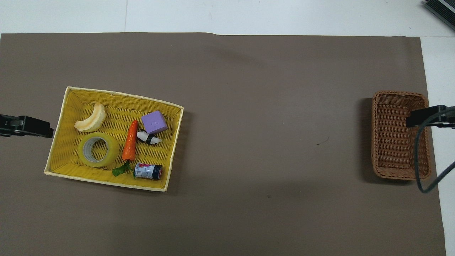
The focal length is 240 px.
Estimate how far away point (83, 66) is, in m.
0.904
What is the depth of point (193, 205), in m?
0.843
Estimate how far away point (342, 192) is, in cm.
85.4
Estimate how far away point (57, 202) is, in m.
0.826
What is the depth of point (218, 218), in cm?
83.8
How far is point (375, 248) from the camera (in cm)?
82.6
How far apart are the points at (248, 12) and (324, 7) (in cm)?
30.2
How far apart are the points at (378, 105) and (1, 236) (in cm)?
137.2
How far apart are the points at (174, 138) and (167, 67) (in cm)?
27.7
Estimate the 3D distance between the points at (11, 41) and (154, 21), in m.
0.552
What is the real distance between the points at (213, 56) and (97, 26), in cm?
46.7
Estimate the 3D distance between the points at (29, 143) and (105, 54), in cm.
41.1
